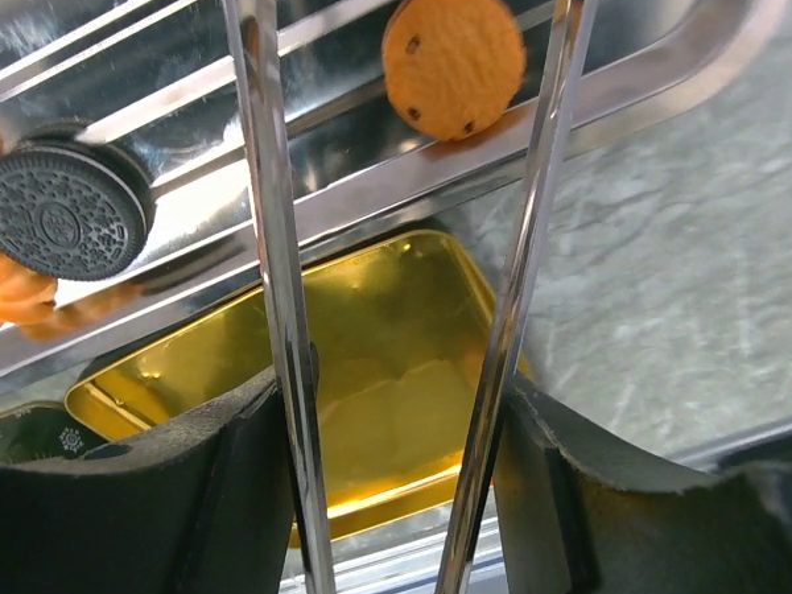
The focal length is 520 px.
Teleop check — nudging the hand 100 millimeters forward, would it still be short of the silver tray at pixel [661, 71]?
nope
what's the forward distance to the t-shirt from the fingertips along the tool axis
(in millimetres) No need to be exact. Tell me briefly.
The camera can't see the t-shirt from here.
How much space is there between your fingertips and the orange cookie? (in millimetres) No need to be exact. Tell me briefly.
My estimate: 87 millimeters.
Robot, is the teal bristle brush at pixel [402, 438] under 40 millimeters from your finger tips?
I can't see the teal bristle brush here.
Question for the scene: gripper goes 20 millimeters ahead in its facing direction — is the black cookie at pixel [69, 218] still beyond it?
yep
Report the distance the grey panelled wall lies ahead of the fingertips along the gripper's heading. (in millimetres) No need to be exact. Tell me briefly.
This photo doesn't show any grey panelled wall.
